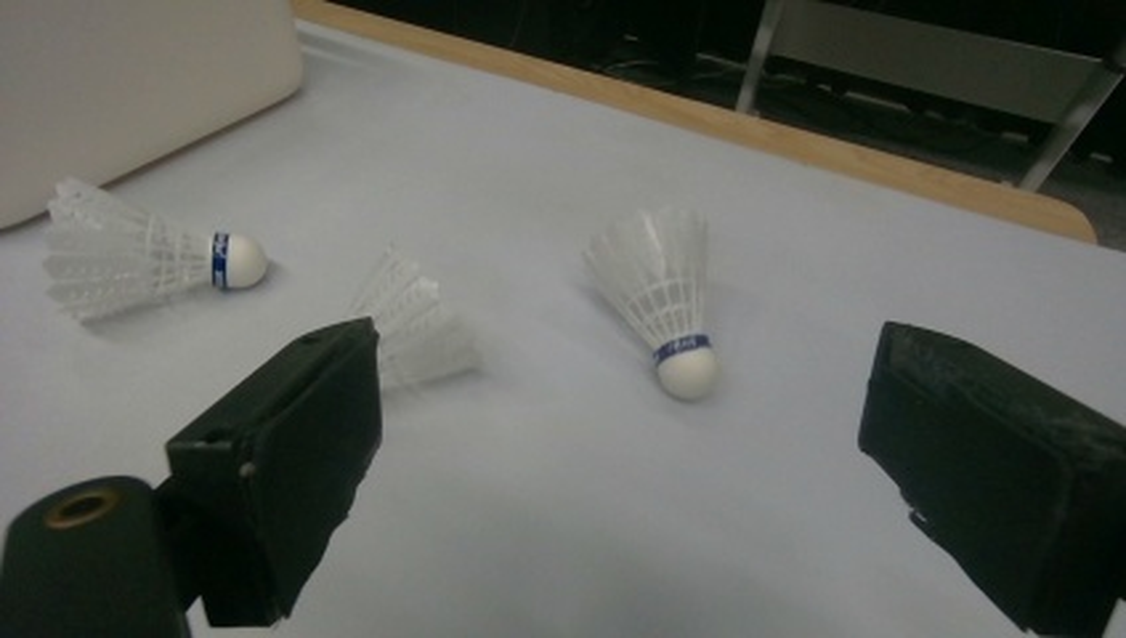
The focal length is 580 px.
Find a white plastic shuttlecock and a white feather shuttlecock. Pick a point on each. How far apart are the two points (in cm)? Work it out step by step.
White plastic shuttlecock: at (646, 259), depth ≈ 25.4 cm
White feather shuttlecock: at (428, 341), depth ≈ 21.8 cm
Difference across the image ≈ 9.4 cm
Depth difference = 25.4 − 21.8 = 3.6 cm
Straight-line distance = √(difference across the image² + depth difference²) = √(9.4² + 3.6²) = 10.1 cm
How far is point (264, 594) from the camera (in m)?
0.064
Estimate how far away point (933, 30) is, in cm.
140.0
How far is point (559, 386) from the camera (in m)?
0.261
